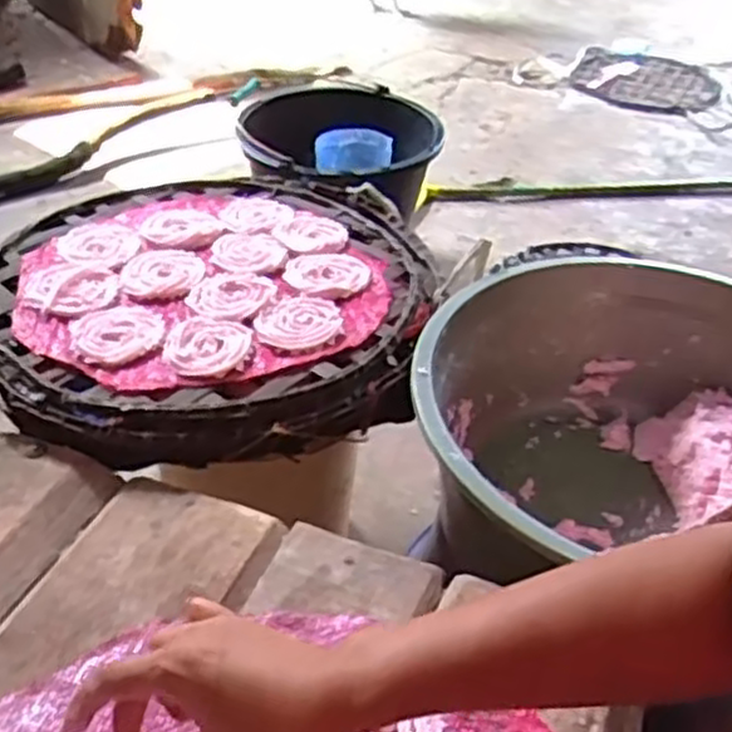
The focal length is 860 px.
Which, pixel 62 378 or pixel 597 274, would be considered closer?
pixel 62 378

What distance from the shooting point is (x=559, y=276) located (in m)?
0.856

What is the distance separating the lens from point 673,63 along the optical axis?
2285 mm

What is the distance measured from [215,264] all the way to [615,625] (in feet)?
1.789

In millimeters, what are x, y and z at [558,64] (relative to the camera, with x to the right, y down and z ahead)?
(515, -808, 2313)

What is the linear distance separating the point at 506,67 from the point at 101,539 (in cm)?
200.9

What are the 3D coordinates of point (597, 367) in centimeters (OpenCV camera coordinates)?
(24.7, 0.1, 92.3)

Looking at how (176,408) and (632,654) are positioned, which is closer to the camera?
(632,654)

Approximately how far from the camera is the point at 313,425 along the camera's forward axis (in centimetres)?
69.1

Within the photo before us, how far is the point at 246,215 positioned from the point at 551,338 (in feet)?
1.149

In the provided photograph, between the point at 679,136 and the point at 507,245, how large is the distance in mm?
660

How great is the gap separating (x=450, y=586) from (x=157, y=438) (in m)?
0.248

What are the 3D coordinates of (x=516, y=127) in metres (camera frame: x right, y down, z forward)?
(0.344, -0.546, 1.973)

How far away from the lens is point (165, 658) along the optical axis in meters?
0.424

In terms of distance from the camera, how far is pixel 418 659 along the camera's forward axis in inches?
16.79

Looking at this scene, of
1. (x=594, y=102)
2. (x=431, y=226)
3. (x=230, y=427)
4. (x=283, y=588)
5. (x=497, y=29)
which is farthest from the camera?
(x=497, y=29)

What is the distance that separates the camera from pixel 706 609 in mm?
423

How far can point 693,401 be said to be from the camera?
2.896 ft

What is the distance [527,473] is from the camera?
868 mm

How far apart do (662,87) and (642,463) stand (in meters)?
1.599

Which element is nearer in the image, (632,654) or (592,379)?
(632,654)

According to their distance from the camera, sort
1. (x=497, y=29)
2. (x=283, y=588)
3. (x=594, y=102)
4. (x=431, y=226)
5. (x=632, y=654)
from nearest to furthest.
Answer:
(x=632, y=654), (x=283, y=588), (x=431, y=226), (x=594, y=102), (x=497, y=29)

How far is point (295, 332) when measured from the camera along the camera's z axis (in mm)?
747
